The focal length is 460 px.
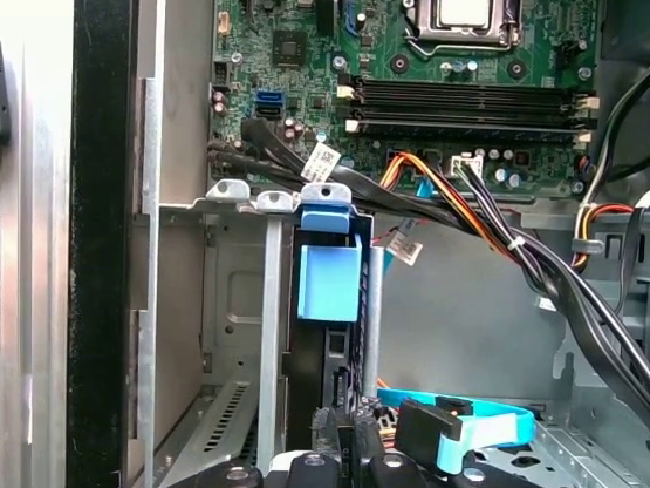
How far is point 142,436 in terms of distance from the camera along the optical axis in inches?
6.09

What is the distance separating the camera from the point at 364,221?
0.17 m

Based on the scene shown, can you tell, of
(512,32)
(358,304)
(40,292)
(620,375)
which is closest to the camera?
(358,304)

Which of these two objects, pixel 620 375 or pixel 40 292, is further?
pixel 40 292

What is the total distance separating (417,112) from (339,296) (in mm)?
173

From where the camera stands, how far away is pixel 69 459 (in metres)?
0.15

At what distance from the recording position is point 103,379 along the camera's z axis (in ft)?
0.48

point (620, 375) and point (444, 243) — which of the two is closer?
point (620, 375)

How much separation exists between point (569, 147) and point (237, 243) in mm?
226

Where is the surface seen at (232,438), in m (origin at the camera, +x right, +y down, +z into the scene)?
(-0.046, 0.095, 0.226)

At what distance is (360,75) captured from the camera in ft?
0.92

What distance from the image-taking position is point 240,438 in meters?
0.23

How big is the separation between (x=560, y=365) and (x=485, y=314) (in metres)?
0.07

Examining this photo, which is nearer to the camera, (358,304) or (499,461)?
(358,304)

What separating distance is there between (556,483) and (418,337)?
0.12 m

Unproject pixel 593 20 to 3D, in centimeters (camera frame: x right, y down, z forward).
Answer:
(17.1, -14.3, 29.7)

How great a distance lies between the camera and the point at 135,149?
147 mm

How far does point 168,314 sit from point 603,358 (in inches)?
8.14

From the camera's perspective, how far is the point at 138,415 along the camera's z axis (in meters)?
0.15

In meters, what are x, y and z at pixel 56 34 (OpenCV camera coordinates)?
(-0.184, -0.143, 0.311)

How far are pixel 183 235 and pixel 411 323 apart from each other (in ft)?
0.54

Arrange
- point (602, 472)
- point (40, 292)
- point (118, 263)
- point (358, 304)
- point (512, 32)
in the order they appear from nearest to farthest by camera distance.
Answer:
point (118, 263), point (358, 304), point (602, 472), point (512, 32), point (40, 292)

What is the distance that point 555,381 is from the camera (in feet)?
1.06
